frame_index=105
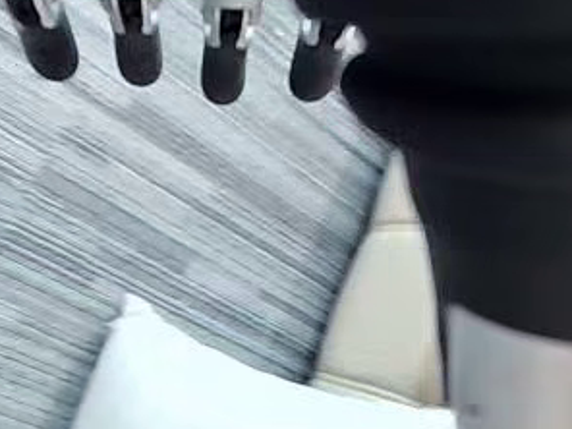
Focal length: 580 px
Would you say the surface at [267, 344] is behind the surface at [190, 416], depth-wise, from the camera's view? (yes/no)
Yes.

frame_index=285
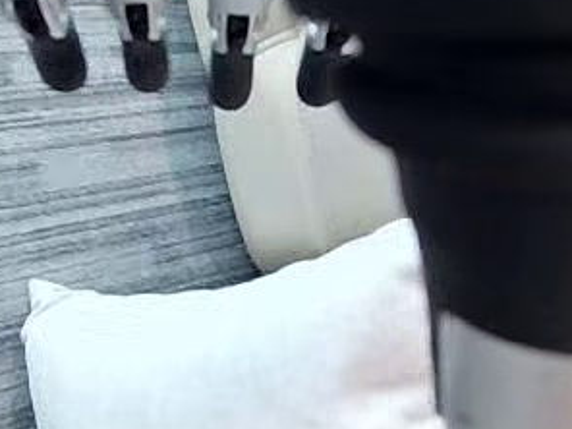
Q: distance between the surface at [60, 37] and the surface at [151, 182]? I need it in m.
0.447

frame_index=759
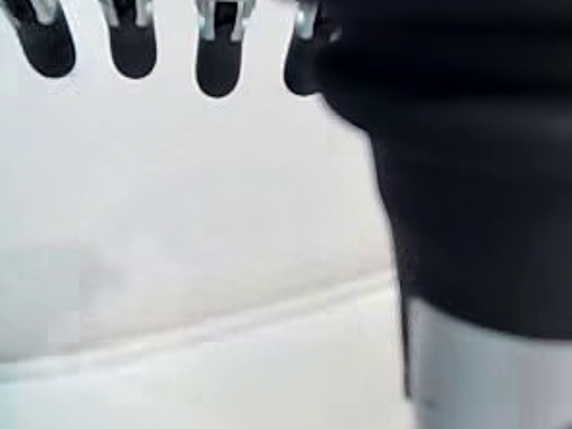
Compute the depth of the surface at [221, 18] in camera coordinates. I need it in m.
0.140

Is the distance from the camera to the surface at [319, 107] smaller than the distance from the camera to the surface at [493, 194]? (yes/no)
No.

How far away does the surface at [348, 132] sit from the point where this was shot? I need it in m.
0.263

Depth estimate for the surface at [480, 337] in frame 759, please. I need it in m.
0.062

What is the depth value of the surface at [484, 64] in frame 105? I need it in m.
0.055

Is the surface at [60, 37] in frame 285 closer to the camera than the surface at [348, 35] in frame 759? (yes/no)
No.

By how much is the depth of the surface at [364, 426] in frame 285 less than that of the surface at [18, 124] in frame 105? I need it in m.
0.228

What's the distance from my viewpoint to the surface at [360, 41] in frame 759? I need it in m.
0.056

